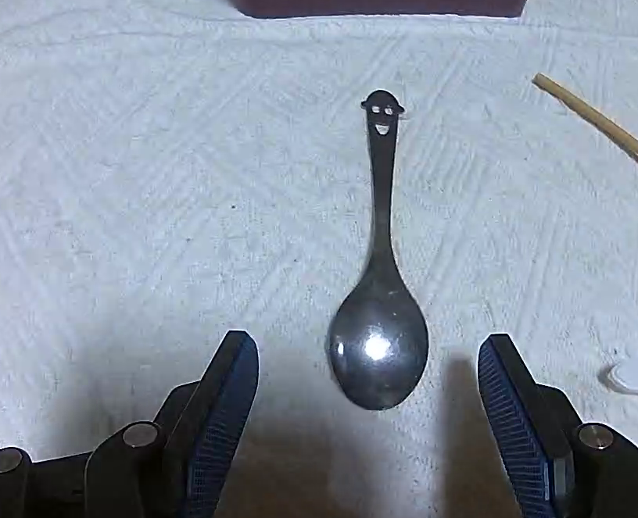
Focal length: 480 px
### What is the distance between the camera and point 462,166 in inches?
7.1 in

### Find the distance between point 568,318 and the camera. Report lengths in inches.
5.7 in

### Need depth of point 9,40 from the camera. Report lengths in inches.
8.8 in

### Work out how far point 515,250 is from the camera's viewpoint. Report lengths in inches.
6.3 in

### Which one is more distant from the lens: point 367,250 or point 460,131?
point 460,131

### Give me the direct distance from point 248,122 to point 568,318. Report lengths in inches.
5.6 in

